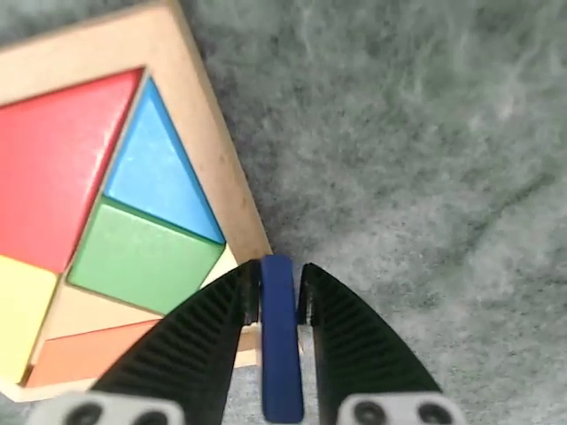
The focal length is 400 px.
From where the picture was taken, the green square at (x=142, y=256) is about 12 cm away.
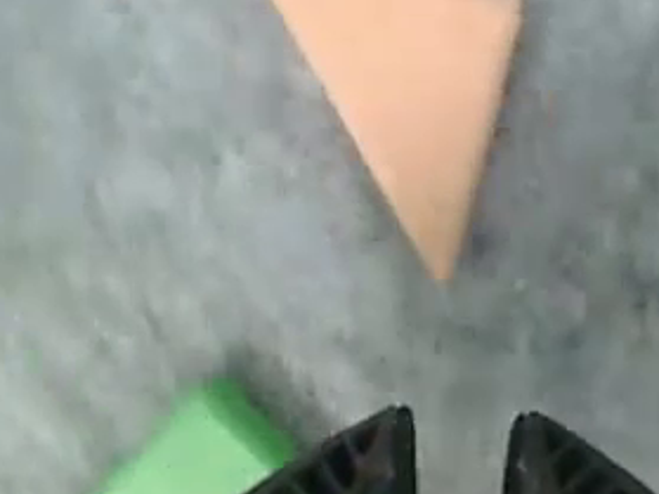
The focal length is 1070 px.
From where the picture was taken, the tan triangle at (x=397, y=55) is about 13 cm away.
